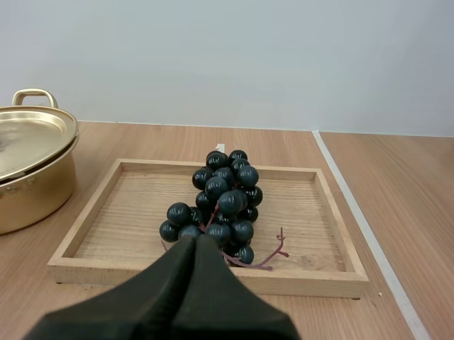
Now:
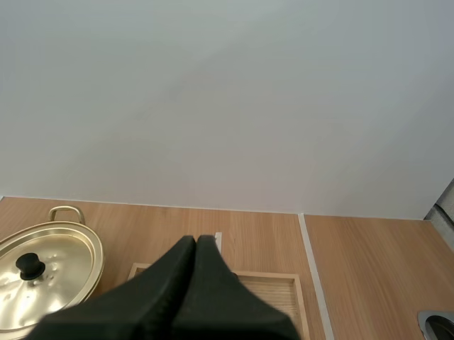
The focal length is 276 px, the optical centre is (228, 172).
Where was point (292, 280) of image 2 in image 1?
[313, 174]
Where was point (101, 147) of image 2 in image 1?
[82, 38]
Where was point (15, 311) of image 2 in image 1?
out of view
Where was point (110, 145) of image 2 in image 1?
[93, 34]
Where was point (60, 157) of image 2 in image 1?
[34, 54]
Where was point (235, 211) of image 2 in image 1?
[239, 129]
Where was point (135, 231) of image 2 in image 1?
[121, 143]
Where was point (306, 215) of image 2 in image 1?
[321, 132]
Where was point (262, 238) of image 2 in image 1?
[272, 149]
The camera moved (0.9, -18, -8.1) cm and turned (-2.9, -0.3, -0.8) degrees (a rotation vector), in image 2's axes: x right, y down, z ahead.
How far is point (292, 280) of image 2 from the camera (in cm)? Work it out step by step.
In image 1: (313, 174)
Lens distortion: small
Corrected for the turn = (313, 174) rotated by (2.9, 0.3, 0.8) degrees = (315, 161)
Disparity in y = 161 - 280 = -119 px
Pixels from centre = 161 - 172 = -11 px
Depth = (focal length * move down - pixels from centre * move ahead) / disparity = (276 * (-18) - (-11) * (-8.1)) / (-119) = (-4968 - 89.1) / (-119) = -5057.1 / (-119) = 42.5 cm
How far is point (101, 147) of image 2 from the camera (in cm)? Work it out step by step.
In image 1: (82, 38)
Lens distortion: small
Corrected for the turn = (82, 38) rotated by (2.9, 0.3, 0.8) degrees = (82, 19)
Disparity in y = 19 - 147 = -128 px
Pixels from centre = 19 - 172 = -153 px
Depth = (focal length * move down - pixels from centre * move ahead) / disparity = (276 * (-18) - (-153) * (-8.1)) / (-128) = (-4968 - 1239.3) / (-128) = -6207.3 / (-128) = 48.5 cm
